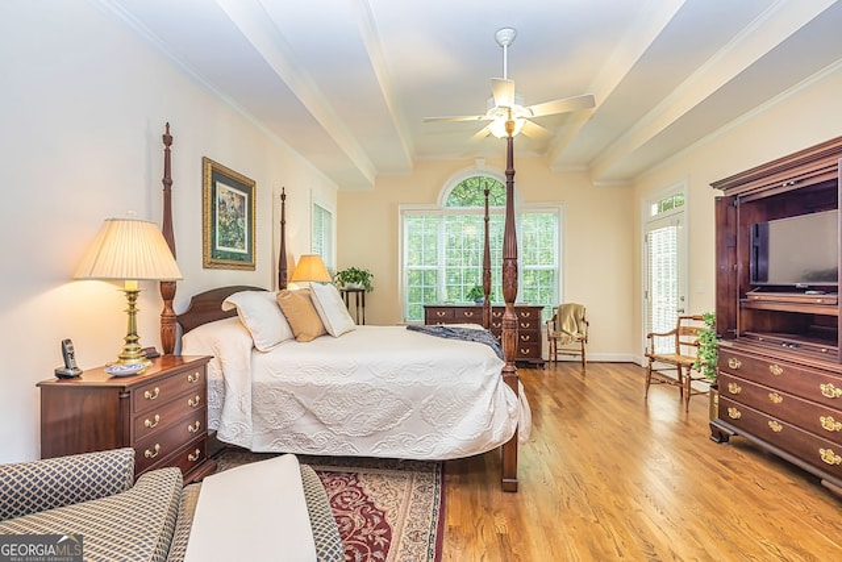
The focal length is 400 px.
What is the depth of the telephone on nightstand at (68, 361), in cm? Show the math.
Endpoints: (62, 339), (74, 378)
True span: about 17.1 cm
Span in the image = sqrt((74 - 62)^2 + (378 - 339)^2) = 41 px
Distance = focal length * true span / span in the image = 400 * 17.1 / 41 = 166.8 cm
